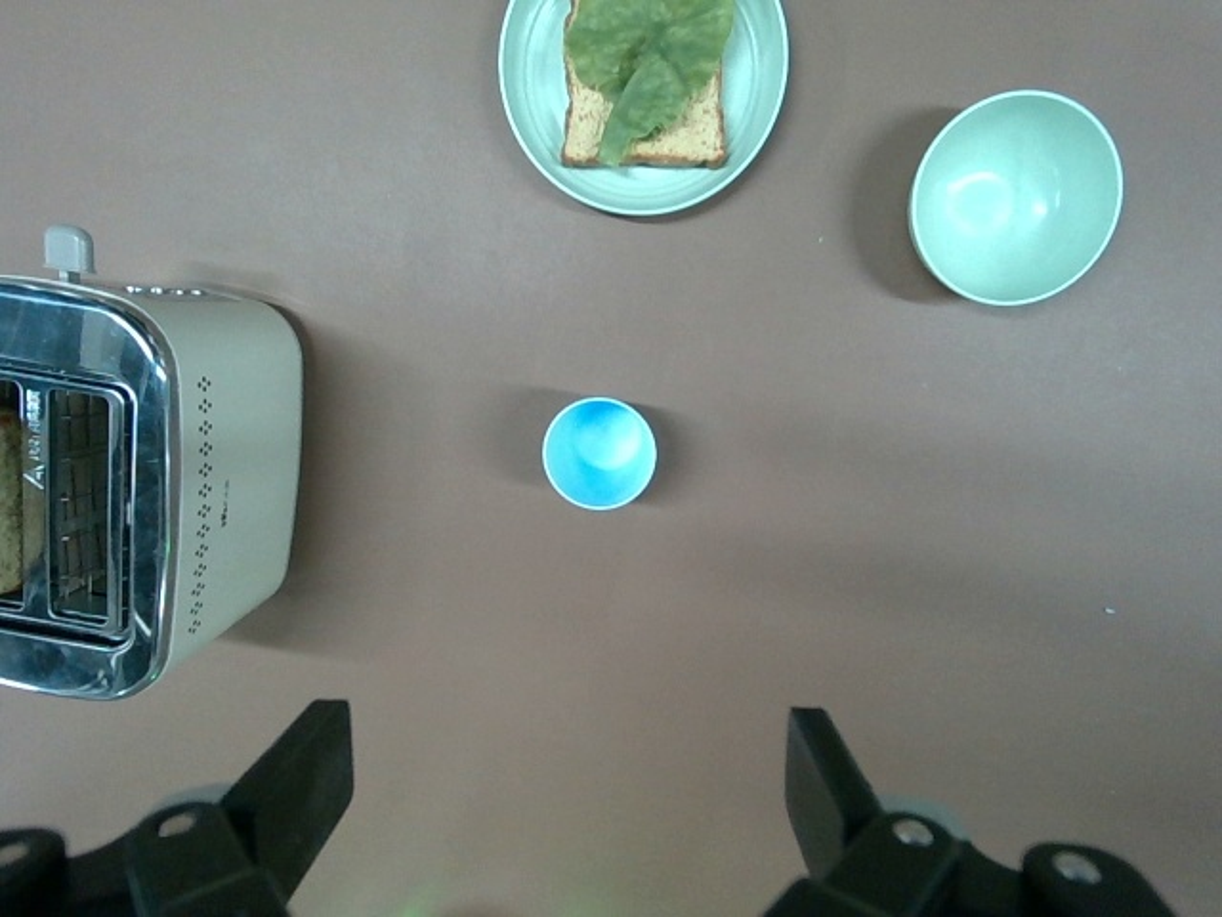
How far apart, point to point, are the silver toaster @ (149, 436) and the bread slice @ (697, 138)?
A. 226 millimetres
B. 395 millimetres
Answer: B
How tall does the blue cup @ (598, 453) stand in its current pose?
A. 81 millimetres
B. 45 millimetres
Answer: B
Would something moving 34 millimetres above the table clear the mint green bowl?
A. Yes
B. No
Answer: B
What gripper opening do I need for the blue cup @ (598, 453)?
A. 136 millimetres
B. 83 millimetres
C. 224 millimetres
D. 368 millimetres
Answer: B
